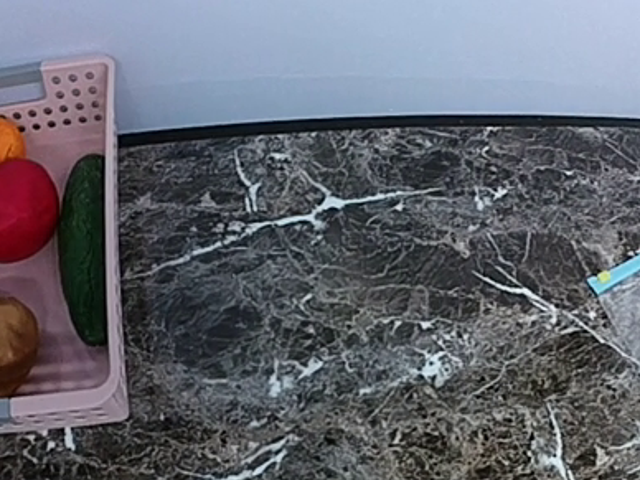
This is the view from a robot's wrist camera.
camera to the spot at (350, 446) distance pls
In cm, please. 36.3
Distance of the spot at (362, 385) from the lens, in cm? 38.9
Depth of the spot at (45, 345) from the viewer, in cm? 36.8
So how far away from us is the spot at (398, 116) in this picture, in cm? 56.9
